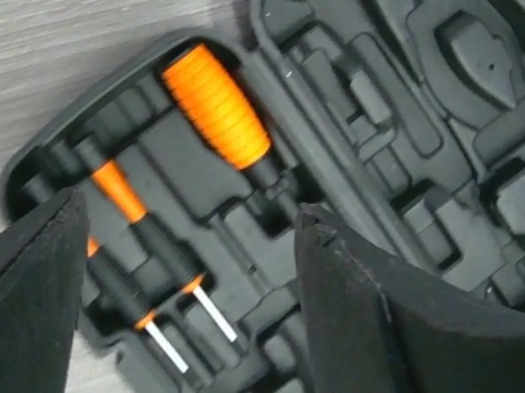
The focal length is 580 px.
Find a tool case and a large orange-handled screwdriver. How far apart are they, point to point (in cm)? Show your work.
Tool case: pixel (431, 87), depth ≈ 31.3 cm
Large orange-handled screwdriver: pixel (211, 99), depth ≈ 27.6 cm
Gap in the image plane ≈ 12.1 cm
Depth gap = 31.3 - 27.6 = 3.7 cm
Straight-line distance = sqrt(gap in the image plane^2 + depth gap^2) = sqrt(12.1^2 + 3.7^2) = 12.7 cm
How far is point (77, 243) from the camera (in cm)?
13.6
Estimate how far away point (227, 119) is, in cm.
27.7
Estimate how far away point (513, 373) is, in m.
0.049
